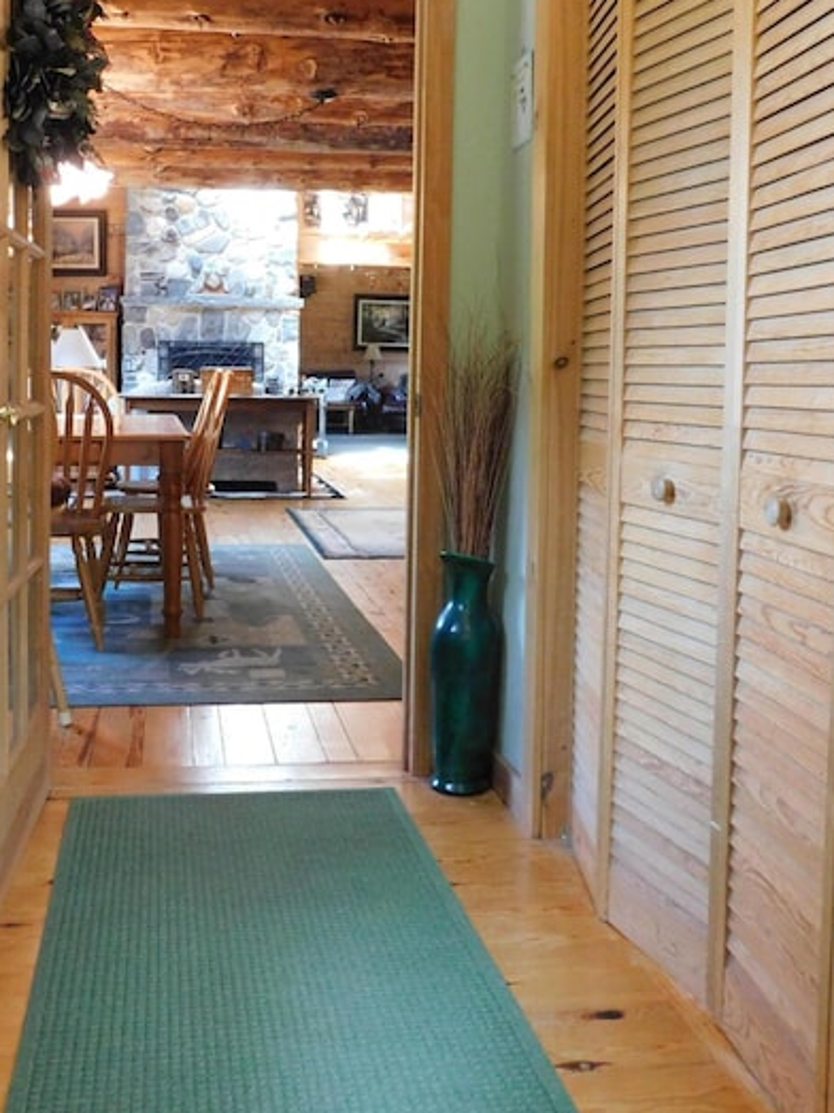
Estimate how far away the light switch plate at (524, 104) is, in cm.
243.8
